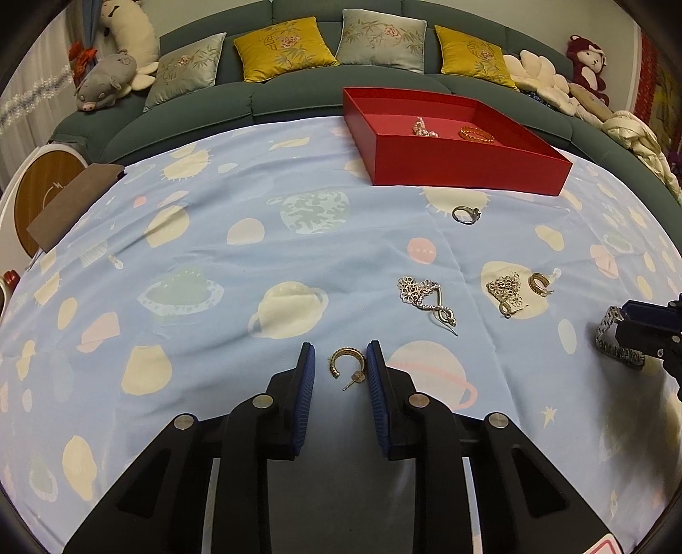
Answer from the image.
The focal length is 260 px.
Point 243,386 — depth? 0.113 meters
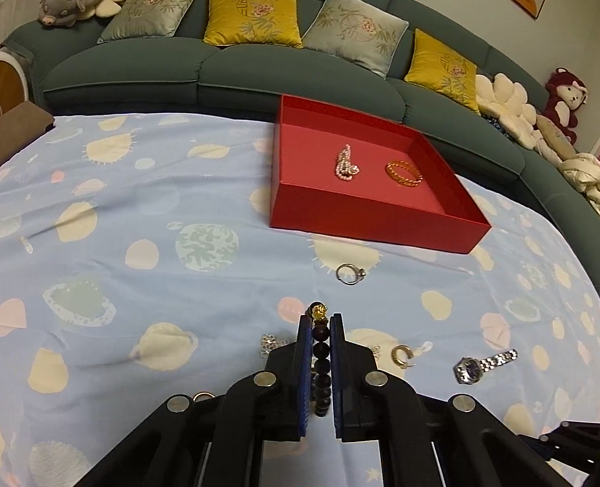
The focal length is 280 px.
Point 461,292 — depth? 0.248 meters
